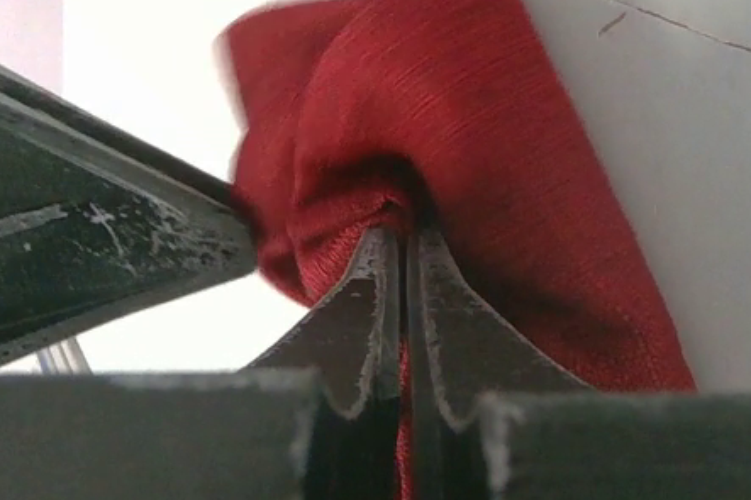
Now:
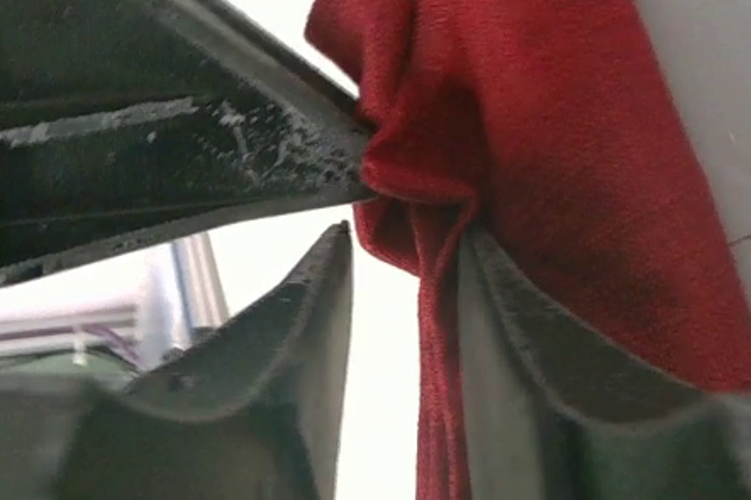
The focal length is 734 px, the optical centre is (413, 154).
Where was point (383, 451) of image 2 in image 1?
hidden
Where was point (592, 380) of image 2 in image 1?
on the gripper
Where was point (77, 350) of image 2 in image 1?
out of view
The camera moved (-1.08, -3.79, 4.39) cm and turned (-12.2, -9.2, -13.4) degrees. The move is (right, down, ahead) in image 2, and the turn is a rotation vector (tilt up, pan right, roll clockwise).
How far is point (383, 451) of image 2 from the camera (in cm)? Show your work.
Same point in image 1: hidden, so can't triangulate
Estimated depth ≈ 22.6 cm
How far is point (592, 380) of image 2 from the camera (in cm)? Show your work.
Same point in image 1: it moves with the camera, so can't triangulate
Estimated depth ≈ 7.4 cm
